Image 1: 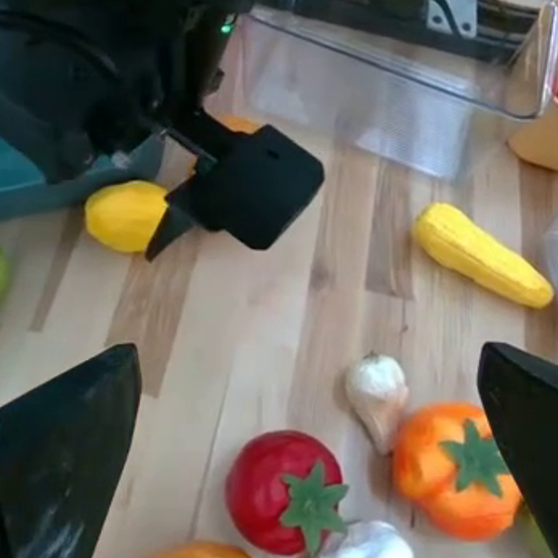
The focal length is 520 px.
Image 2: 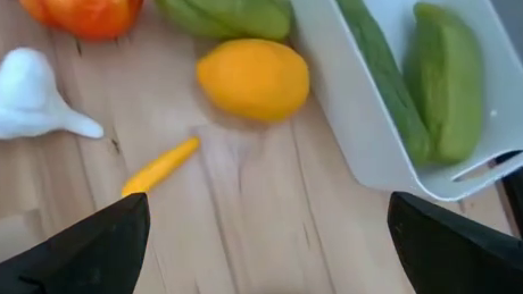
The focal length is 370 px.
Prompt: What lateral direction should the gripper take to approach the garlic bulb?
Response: left

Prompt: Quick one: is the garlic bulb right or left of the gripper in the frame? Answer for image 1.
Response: right

